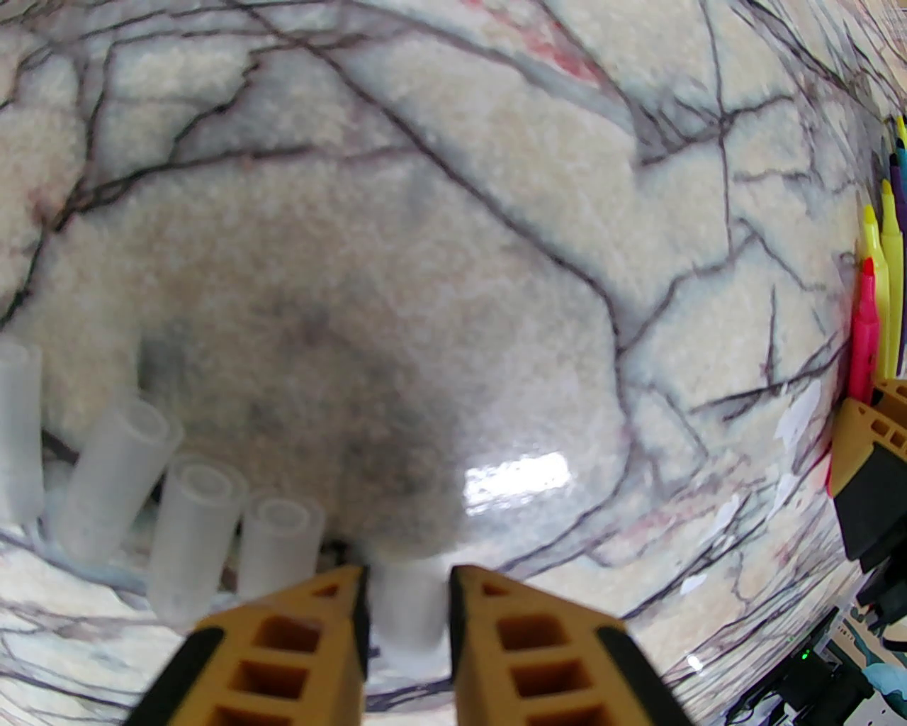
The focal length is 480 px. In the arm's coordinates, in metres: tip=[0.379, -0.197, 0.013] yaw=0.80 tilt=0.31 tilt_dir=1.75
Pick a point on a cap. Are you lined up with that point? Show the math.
Cap: pixel (203, 500)
Going straight down, the gripper lands at: (383, 555)
Offset right in the image ≈ -0.037 m
Offset up in the image ≈ 0.018 m
Image right, in the arm's axes = (cos(yaw), sin(yaw)) = (cos(0.80), sin(0.80)) = (0.697, 0.717)
Image up, in the arm's axes = (-sin(yaw), cos(yaw)) = (-0.717, 0.697)
Move = offset right · image right + offset up · image up = -0.037 · (0.697, 0.717) + 0.018 · (-0.717, 0.697) = (-0.039, -0.014) m
New position = tip + move = (0.379, -0.197) + (-0.039, -0.014) = (0.340, -0.211) m
Length of the move = √((-0.039)² + (-0.014)²) = 0.041 m
Lined up (within 0.02 m)? 0.041 ≥ 0.02, so no
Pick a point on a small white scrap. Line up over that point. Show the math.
Small white scrap: pixel (795, 420)
Going straight down, the gripper lands at: (383, 555)
Offset right in the image ≈ 0.152 m
Offset up in the image ≈ 0.013 m
Image right, in the arm's axes = (cos(yaw), sin(yaw)) = (cos(0.80), sin(0.80)) = (0.697, 0.717)
Image up, in the arm's axes = (-sin(yaw), cos(yaw)) = (-0.717, 0.697)
Move = offset right · image right + offset up · image up = 0.152 · (0.697, 0.717) + 0.013 · (-0.717, 0.697) = (0.097, 0.118) m
New position = tip + move = (0.379, -0.197) + (0.097, 0.118) = (0.476, -0.079) m
Length of the move = √(0.097² + 0.118²) = 0.153 m
Lined up before moving (within 0.02 m)? 0.153 ≥ 0.02, so no
